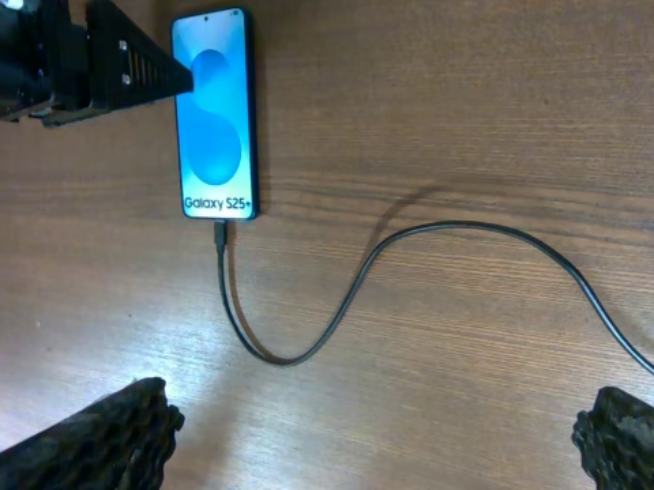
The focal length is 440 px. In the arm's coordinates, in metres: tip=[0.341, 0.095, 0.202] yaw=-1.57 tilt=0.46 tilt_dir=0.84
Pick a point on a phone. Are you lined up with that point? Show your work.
Phone: pixel (213, 36)
Where the gripper would land: (496, 259)
Offset right in the image ~ -0.216 m
Offset up in the image ~ 0.162 m
Image right, in the arm's axes = (cos(yaw), sin(yaw)) = (cos(-1.57), sin(-1.57)) = (0.001, -1.000)
Image up, in the arm's axes = (-sin(yaw), cos(yaw)) = (1.000, 0.001)
Move = offset right * image right + offset up * image up = -0.216 * (0.001, -1.000) + 0.162 * (1.000, 0.001) = (0.162, 0.216) m
Target = tip + move = (0.341, 0.095) + (0.162, 0.216) = (0.503, 0.311) m
Distance to move = sqrt(0.162**2 + 0.216**2) = 0.270 m
Lined up (within 0.02 m)? 0.270 >= 0.02, so no
